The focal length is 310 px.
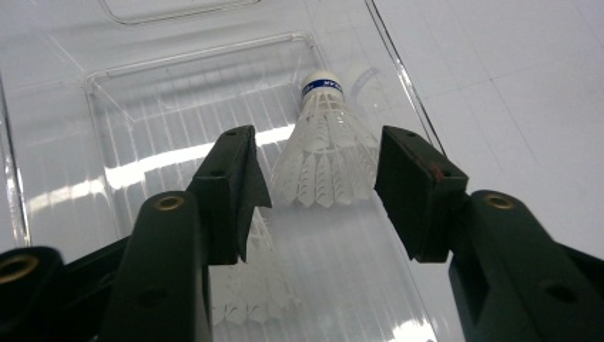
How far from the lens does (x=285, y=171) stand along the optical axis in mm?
185

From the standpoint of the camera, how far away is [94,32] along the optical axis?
19.9 cm

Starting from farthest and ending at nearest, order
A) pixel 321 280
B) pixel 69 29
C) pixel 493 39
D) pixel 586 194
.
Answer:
pixel 493 39
pixel 586 194
pixel 69 29
pixel 321 280

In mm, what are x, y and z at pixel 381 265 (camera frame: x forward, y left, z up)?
(185, -48, -57)

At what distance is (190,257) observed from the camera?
0.06 m

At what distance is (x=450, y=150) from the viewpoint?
215mm

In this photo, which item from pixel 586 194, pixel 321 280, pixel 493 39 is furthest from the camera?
pixel 493 39

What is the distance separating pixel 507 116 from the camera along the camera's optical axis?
0.23m

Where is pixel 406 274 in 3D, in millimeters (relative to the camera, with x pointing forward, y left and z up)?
(186, -64, -63)

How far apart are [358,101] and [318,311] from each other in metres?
0.14

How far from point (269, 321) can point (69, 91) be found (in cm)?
18.0

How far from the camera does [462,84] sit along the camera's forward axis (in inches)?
9.14

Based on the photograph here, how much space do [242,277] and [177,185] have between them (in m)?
0.07

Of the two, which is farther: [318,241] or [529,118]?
[529,118]

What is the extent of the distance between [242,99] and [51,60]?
11.9 cm

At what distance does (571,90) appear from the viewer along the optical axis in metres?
0.25

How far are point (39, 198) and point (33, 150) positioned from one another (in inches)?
1.14

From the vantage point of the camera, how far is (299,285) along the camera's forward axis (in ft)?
0.57

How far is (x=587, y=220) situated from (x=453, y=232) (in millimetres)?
210

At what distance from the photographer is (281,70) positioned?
8.35 inches

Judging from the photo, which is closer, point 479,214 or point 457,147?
point 479,214

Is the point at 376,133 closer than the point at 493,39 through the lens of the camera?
Yes

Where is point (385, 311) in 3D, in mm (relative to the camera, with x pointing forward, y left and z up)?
(178, -49, -81)
